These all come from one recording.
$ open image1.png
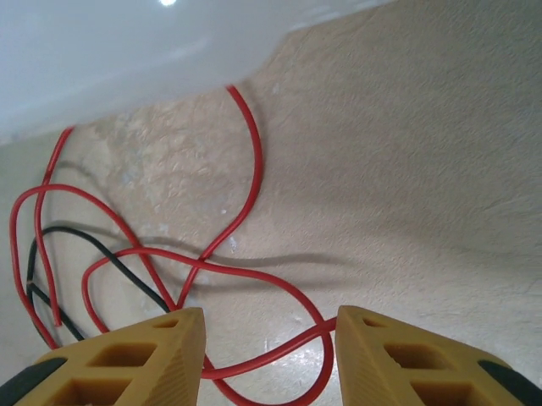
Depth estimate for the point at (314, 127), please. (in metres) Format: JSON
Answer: {"estimate_m": 0.124}
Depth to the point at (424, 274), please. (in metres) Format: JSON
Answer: {"estimate_m": 0.115}
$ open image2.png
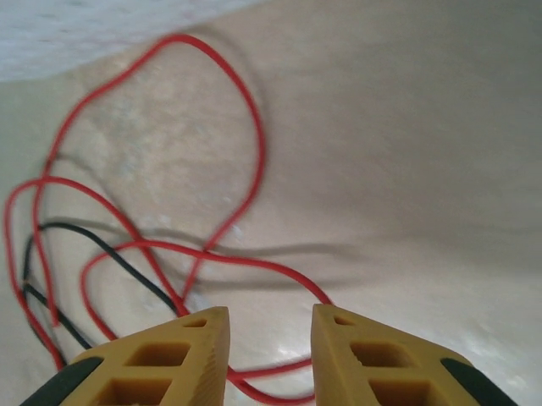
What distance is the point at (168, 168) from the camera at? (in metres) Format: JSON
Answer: {"estimate_m": 0.152}
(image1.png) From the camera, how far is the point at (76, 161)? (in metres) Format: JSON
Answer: {"estimate_m": 0.181}
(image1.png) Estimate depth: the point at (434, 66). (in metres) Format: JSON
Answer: {"estimate_m": 0.106}
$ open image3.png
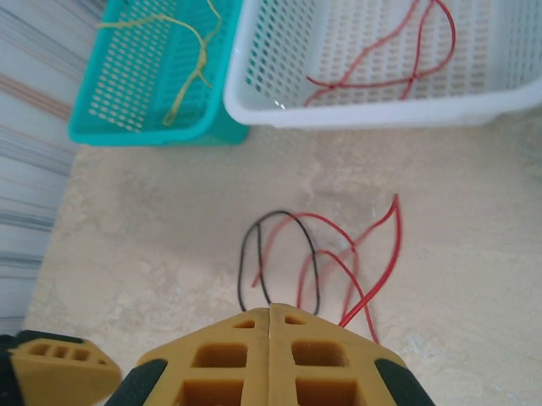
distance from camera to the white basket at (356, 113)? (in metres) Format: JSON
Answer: {"estimate_m": 0.249}
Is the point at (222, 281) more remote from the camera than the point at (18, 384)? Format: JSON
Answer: {"estimate": true}
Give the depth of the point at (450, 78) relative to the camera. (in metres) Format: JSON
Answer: {"estimate_m": 0.319}
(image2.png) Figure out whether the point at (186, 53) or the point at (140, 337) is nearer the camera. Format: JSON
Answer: {"estimate": "point at (140, 337)"}
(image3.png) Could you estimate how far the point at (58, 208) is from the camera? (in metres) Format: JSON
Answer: {"estimate_m": 0.670}
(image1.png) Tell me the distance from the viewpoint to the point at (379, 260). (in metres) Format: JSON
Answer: {"estimate_m": 0.121}
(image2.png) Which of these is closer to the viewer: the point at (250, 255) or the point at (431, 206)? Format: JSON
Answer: {"estimate": "point at (431, 206)"}
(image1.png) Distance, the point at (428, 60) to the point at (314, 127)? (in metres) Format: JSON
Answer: {"estimate_m": 0.043}
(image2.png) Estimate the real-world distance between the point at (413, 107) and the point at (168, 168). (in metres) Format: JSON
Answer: {"estimate_m": 0.104}
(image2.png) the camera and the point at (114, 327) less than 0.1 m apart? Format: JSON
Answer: {"estimate": false}
